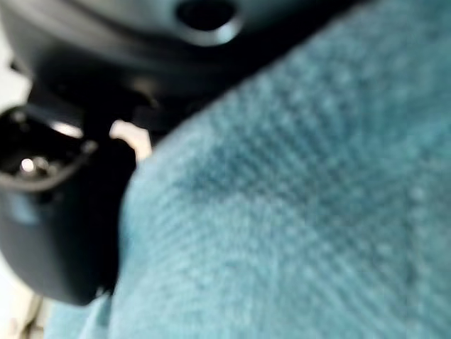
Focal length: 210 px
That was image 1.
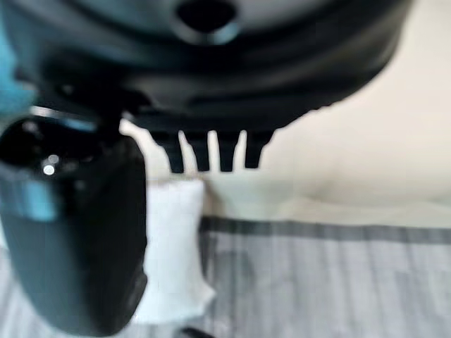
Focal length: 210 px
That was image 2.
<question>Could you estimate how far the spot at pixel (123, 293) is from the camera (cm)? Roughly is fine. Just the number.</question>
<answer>11</answer>
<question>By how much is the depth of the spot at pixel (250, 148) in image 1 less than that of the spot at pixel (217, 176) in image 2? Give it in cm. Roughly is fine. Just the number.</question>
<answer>23</answer>
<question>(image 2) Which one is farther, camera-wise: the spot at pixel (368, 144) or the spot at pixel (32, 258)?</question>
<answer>spot at pixel (368, 144)</answer>
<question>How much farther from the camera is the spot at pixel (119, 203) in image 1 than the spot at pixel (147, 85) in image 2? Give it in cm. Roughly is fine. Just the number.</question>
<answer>2</answer>
